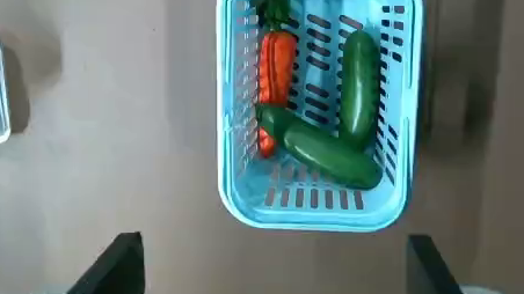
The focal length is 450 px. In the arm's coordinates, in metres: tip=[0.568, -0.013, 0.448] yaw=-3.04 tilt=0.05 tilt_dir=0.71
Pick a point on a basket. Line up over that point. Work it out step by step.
Basket: at (320, 93)
Spot straight below the gripper: (311, 74)
Gap right in the image ≈ 0.012 m
Gap up in the image ≈ -0.024 m
Image right, in the arm's axes = (cos(yaw), sin(yaw)) = (cos(-3.04), sin(-3.04)) = (-0.995, -0.101)
Image up, in the arm's axes = (-sin(yaw), cos(yaw)) = (0.101, -0.995)
Move = gap right × image right + gap up × image up = 0.012 × (-0.995, -0.101) + (-0.024) × (0.101, -0.995) = (-0.014, 0.023) m
Target = tip + move = (0.568, -0.013) + (-0.014, 0.023) = (0.554, 0.010) m
Distance to move = √((-0.014)² + 0.023²) = 0.027 m
Lined up before moving (within 0.02 m)? 0.027 ≥ 0.02, so no
